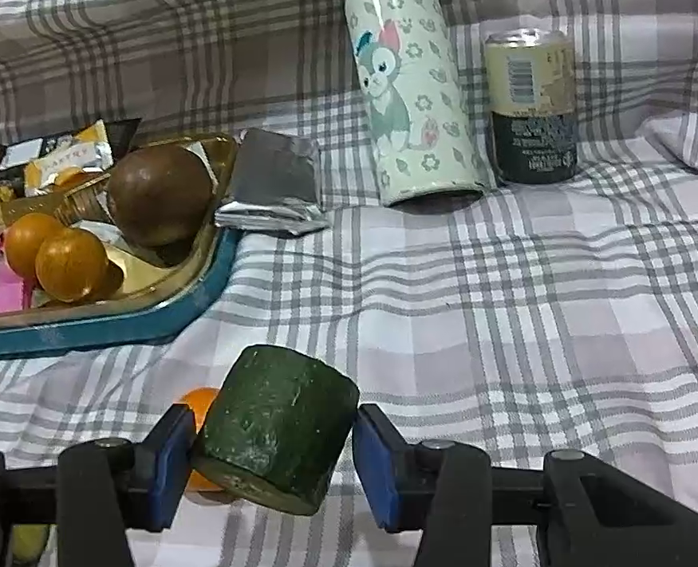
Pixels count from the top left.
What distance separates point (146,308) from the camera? Roughly 28.6 centimeters.
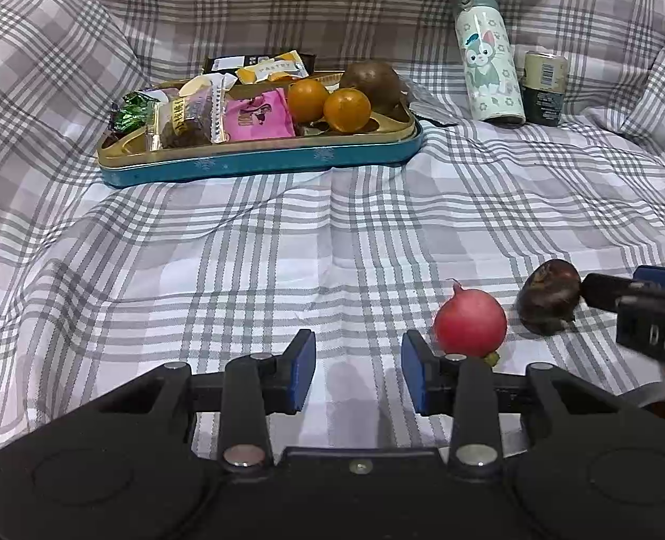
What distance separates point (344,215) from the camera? Roughly 27.6 centimeters.
